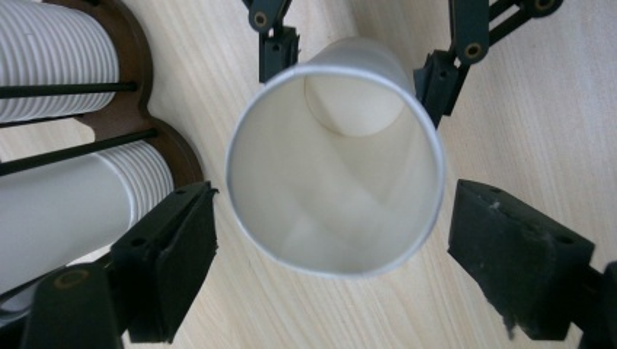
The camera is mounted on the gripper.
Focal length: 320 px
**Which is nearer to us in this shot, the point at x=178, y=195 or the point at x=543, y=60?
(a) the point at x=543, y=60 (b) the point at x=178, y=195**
(b) the point at x=178, y=195

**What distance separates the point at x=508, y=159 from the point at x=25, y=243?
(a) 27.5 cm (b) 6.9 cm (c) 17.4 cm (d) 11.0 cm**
(a) 27.5 cm

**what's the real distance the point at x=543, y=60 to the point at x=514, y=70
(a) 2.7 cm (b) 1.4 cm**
(b) 1.4 cm

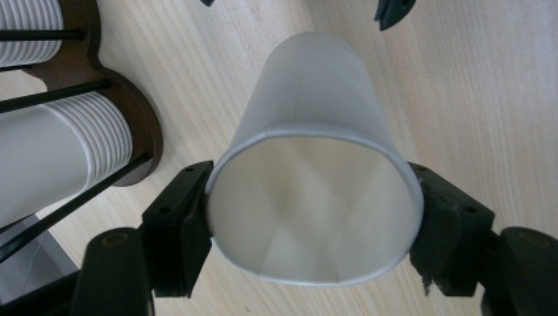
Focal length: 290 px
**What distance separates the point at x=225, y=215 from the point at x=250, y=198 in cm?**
1.8 cm

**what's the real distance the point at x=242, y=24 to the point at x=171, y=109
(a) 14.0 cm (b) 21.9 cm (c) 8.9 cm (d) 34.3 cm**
(c) 8.9 cm

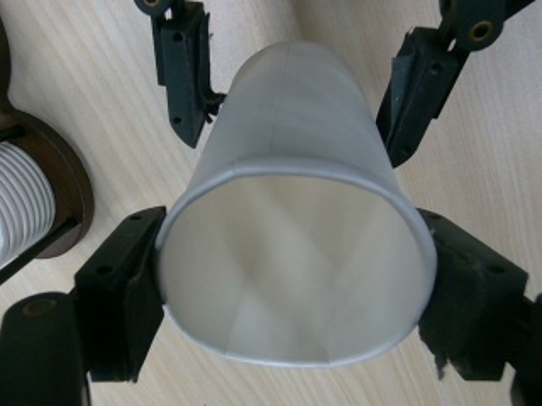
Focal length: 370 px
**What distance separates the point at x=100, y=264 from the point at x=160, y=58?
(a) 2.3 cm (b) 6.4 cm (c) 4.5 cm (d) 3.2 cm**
(b) 6.4 cm

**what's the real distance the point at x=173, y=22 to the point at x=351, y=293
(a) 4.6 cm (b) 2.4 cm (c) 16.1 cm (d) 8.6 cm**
(d) 8.6 cm

